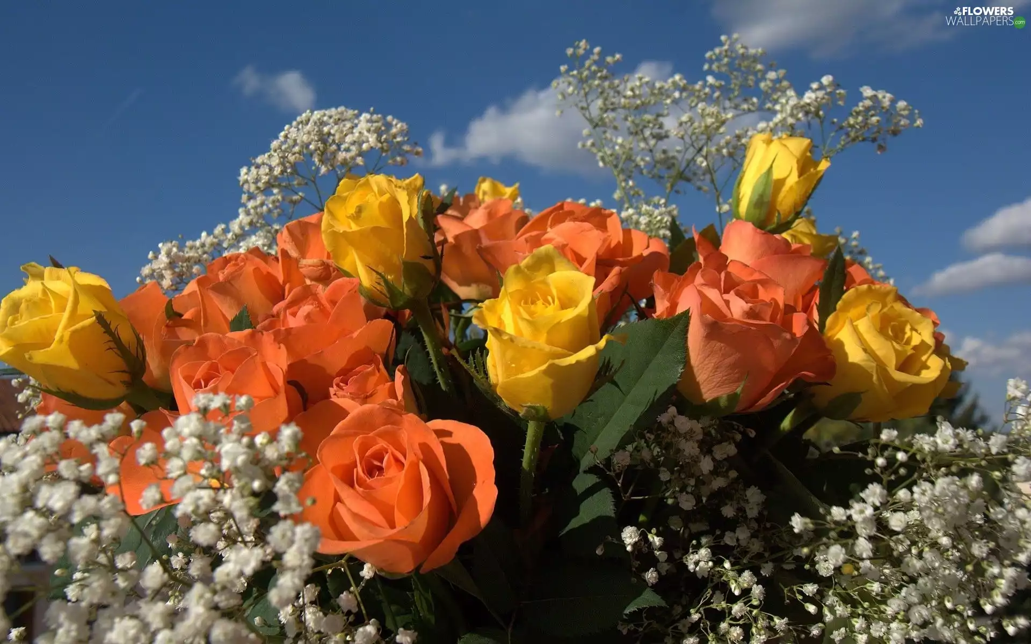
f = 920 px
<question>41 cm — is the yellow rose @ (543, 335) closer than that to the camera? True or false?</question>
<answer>true</answer>
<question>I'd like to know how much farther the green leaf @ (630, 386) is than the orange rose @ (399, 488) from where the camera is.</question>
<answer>4.8 cm</answer>
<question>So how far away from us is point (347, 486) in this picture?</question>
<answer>29.1 cm</answer>
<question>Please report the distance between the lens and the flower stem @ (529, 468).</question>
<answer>33.2 cm</answer>
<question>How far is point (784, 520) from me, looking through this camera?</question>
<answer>38.1 cm</answer>
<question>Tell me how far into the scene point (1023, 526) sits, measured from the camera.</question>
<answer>37.6 cm</answer>
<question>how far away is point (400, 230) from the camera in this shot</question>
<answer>35.7 cm</answer>
